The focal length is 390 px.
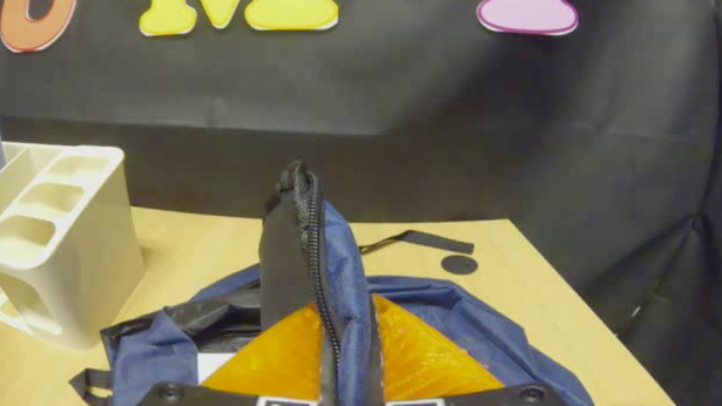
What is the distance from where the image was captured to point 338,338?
109mm

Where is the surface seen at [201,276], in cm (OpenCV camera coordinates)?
(-20.9, 11.5, 47.4)

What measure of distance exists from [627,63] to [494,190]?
0.35 meters

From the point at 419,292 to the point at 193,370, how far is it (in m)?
0.24

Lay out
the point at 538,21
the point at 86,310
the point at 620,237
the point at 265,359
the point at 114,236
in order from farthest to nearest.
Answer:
the point at 620,237, the point at 538,21, the point at 114,236, the point at 86,310, the point at 265,359

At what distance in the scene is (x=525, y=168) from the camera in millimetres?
614

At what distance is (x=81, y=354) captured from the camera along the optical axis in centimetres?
28.4

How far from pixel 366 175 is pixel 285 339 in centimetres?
52.6

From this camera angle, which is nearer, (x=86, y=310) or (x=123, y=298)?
(x=86, y=310)

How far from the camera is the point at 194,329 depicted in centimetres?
32.3

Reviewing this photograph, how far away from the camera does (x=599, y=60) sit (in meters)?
0.50

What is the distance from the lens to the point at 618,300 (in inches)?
27.89

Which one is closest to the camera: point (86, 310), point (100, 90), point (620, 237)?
point (86, 310)

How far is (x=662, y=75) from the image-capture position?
1.578 feet

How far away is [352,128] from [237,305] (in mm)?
350

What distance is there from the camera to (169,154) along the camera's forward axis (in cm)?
61.0

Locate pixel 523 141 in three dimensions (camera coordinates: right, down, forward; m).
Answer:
(0.267, -0.109, 0.586)

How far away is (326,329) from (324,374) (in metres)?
0.02

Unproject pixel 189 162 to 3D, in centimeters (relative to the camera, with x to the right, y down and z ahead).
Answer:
(-29.4, -7.4, 61.5)

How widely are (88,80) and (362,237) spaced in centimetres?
60.8

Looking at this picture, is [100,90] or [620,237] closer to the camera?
[100,90]

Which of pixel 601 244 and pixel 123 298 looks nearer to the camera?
pixel 123 298

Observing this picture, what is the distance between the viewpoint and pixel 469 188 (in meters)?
0.64
